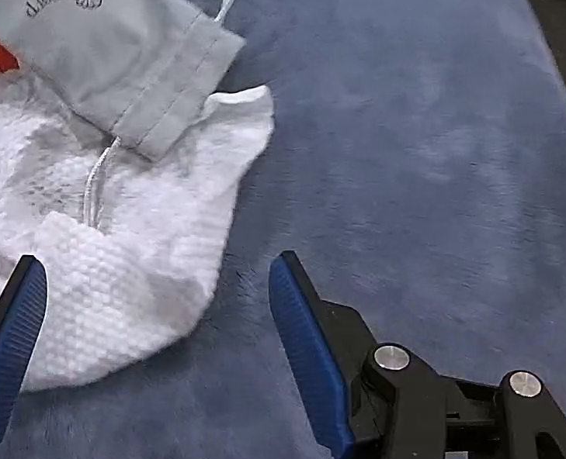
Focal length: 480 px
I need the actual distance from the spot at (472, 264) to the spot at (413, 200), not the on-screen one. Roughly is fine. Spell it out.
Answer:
Thirty-five millimetres
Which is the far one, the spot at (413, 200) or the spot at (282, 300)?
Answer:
The spot at (413, 200)
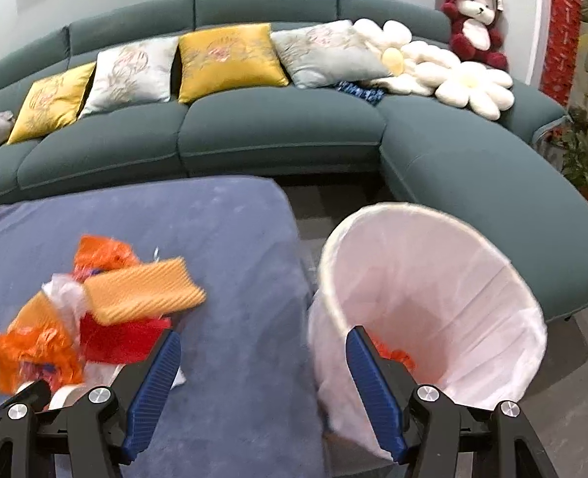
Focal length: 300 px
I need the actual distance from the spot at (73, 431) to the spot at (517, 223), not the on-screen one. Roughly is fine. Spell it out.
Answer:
Seven hundred seventy-nine millimetres
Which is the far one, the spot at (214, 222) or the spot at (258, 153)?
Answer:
The spot at (258, 153)
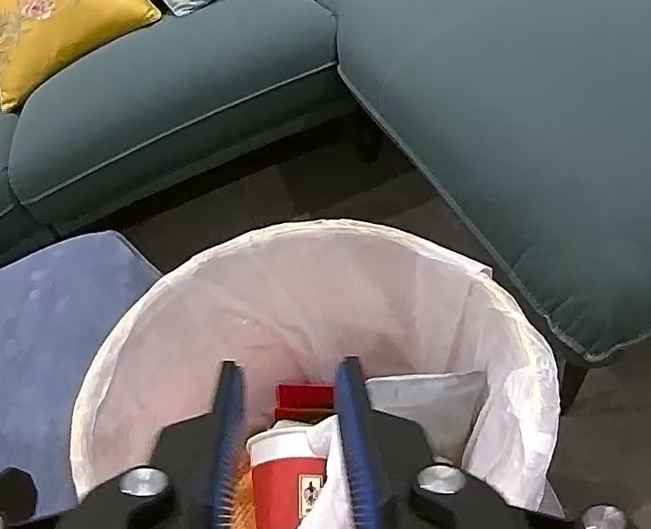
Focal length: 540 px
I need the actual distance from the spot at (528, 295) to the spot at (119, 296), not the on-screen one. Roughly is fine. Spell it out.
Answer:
Four hundred seven millimetres
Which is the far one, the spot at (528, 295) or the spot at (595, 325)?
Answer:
The spot at (528, 295)
